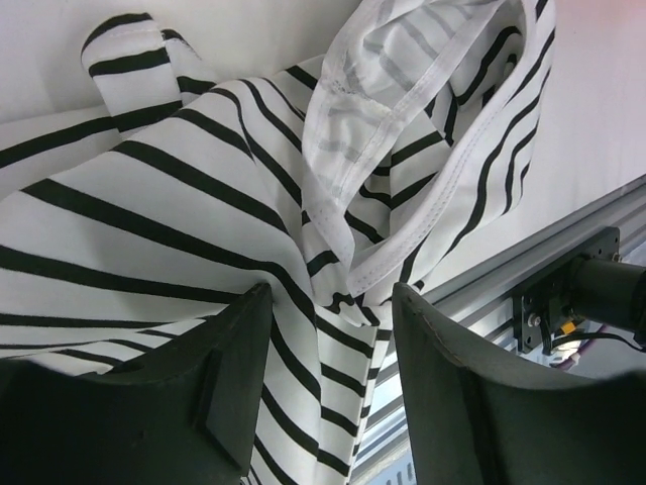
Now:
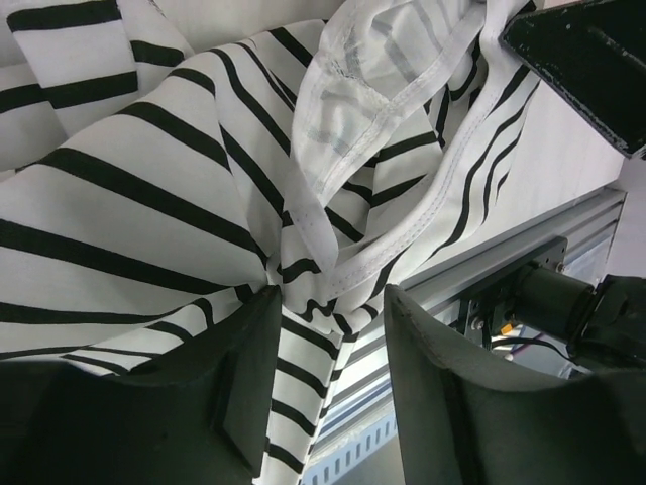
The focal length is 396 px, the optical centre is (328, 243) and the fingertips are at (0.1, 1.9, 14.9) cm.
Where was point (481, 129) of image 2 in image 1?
[498, 120]
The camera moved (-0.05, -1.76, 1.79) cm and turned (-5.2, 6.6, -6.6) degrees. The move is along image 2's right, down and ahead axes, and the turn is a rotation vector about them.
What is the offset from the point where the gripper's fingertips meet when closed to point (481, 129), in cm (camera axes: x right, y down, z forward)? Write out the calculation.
Match in image 1: (498, 120)
Lens distortion: small
Corrected for the turn = (498, 120) rotated by (5.2, -6.6, 6.6) degrees = (465, 104)
Parallax in y = 104 - 129 = -25 px
Pixels from centre = 104 - 243 = -139 px
Depth = (focal length * move down - pixels from centre * move ahead) / parallax = (396 * (-1.76) - (-139) * 1.79) / (-25) = (-696.96 - (-248.81)) / (-25) = -448.15 / (-25) = 17.9 cm
Right of the camera = (x - centre x) * depth / focal length = (481 - 328) * 17.9 / 396 = 6.9 cm
Down from the camera = (y - centre y) * depth / focal length = (129 - 243) * 17.9 / 396 = -5.2 cm
Offset = (right, down, depth) - fingertips = (6.9, -5.2, 17.9) - (0.1, 1.9, 14.9) = (6.8, -7.1, 3.0) cm
Would the fingertips close on that exact spot? no
